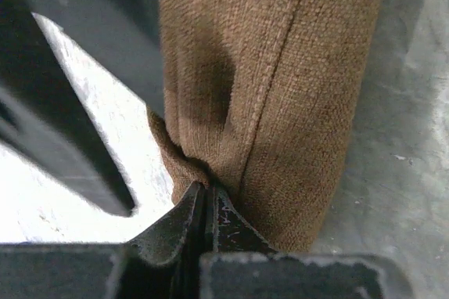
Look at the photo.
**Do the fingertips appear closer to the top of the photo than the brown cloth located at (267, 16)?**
No

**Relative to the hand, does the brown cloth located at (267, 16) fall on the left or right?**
Right

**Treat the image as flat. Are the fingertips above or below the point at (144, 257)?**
Above

